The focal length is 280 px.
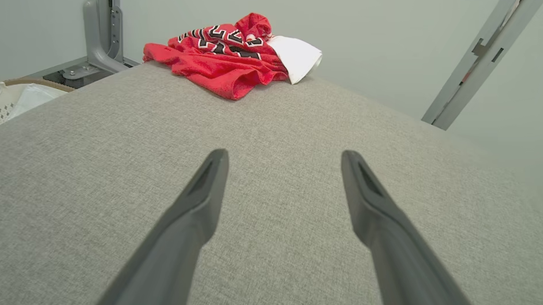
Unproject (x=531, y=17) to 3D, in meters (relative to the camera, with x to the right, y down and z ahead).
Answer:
(0.577, -0.300, 0.582)

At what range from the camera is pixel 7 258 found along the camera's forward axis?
0.557 feet

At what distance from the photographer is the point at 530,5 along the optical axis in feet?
1.88

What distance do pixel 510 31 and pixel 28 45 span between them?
1.14 m

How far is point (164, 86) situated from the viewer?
1.119 ft

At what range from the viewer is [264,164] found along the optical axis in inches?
10.71

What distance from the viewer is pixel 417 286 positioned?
0.06 m

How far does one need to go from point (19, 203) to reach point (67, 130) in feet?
0.26

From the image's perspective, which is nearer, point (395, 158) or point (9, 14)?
point (395, 158)

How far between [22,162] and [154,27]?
0.77m

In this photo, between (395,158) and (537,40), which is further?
(537,40)

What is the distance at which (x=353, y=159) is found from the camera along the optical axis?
0.325 ft

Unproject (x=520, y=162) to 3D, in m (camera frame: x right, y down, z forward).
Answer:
(0.687, 0.029, 0.747)

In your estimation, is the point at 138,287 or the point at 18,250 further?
the point at 18,250

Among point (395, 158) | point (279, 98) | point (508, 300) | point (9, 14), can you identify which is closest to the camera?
point (508, 300)

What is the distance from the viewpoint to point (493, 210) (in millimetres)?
308

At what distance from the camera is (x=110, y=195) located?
21.2cm

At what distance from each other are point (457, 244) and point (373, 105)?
0.27 m

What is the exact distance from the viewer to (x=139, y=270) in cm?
6.4

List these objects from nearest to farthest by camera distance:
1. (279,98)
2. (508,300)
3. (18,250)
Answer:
(18,250) < (508,300) < (279,98)

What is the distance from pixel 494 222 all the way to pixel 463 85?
54.0 cm

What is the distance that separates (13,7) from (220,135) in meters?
0.68

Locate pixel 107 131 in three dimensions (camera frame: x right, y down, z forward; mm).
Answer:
(-151, -20, 260)
